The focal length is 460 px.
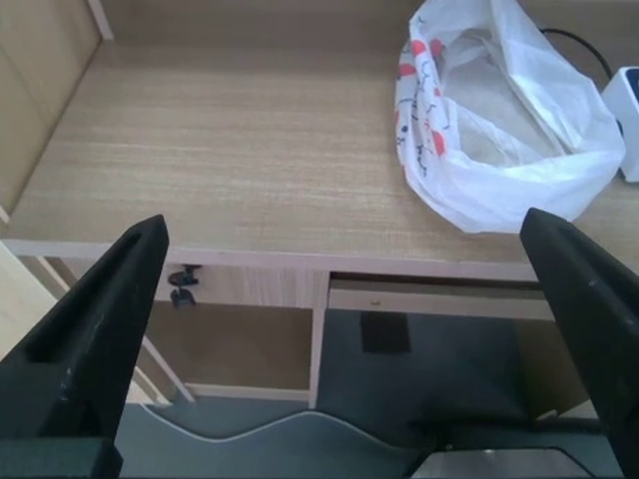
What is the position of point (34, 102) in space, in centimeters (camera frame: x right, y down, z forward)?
(-29.0, -14.0, 45.0)

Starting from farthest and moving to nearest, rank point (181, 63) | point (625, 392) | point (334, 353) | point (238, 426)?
point (334, 353), point (238, 426), point (181, 63), point (625, 392)

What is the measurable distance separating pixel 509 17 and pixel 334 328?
76.9cm

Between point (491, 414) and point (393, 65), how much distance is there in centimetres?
79.1

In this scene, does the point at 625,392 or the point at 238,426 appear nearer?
the point at 625,392

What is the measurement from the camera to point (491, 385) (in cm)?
104.2

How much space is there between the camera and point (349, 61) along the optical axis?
0.57 metres

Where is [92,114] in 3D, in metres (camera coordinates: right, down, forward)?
(-0.253, -0.139, 0.497)

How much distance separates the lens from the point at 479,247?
0.42m

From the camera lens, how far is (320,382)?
102.8 cm

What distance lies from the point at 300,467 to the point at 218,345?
30.2 centimetres

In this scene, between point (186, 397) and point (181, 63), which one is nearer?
point (181, 63)

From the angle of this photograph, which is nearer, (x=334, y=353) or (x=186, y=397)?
(x=186, y=397)

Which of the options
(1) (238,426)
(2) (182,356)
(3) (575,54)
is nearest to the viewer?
(3) (575,54)

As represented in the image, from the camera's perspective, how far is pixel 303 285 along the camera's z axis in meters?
0.48

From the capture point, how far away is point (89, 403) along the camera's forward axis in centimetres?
8.1

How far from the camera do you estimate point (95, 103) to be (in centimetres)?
50.7

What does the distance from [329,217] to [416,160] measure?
0.10m

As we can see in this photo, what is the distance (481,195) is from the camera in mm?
381

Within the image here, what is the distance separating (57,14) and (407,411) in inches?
36.95

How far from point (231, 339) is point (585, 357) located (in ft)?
2.97

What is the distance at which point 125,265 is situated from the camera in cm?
10.4

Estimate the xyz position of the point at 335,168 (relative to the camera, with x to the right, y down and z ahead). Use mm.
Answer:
(16, -72, 470)
